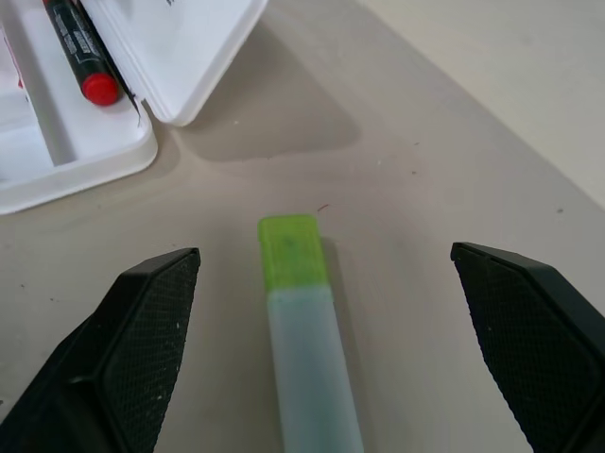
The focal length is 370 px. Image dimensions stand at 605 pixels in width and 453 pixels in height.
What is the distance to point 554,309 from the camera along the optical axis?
0.065 metres

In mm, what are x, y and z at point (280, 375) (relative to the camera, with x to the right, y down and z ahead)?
(-6, 49, 121)

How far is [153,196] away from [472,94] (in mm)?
198

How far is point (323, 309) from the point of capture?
0.130 metres

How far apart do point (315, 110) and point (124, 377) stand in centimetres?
17.7

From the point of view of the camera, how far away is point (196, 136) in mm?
190

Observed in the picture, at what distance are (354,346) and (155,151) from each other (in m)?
0.128

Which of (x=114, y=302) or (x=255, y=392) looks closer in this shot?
(x=114, y=302)

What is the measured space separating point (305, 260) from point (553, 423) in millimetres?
88

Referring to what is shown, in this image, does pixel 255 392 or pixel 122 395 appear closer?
pixel 122 395

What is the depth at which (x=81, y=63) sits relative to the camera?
0.596ft

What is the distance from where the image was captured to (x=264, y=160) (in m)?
0.185

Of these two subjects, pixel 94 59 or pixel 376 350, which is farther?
pixel 94 59

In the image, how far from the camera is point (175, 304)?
8.4cm

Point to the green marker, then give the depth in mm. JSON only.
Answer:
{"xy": [300, 310], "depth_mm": 128}

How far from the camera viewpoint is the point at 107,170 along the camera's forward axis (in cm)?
16.7

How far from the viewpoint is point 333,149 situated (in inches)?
7.61

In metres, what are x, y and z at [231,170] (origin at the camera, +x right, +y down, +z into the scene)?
(-0.032, -0.027, 0.180)
